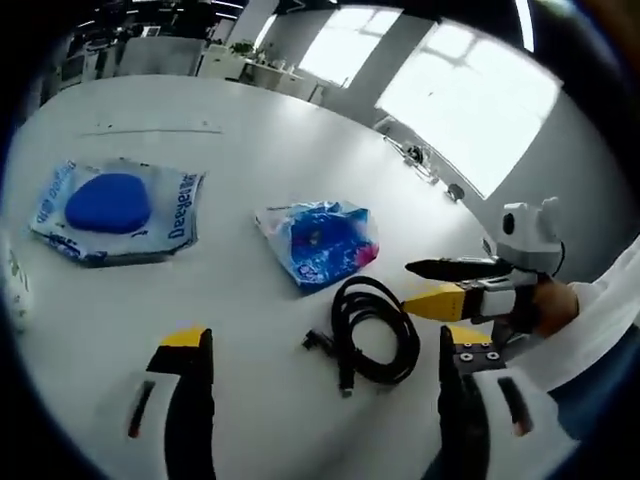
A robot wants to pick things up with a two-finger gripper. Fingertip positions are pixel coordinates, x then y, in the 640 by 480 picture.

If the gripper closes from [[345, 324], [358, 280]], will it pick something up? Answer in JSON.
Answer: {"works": false, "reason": "finger_hits_object"}

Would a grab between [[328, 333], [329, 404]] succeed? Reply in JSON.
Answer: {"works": false, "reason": "finger_hits_object"}

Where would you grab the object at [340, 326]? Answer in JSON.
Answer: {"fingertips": [[340, 275], [366, 327]]}

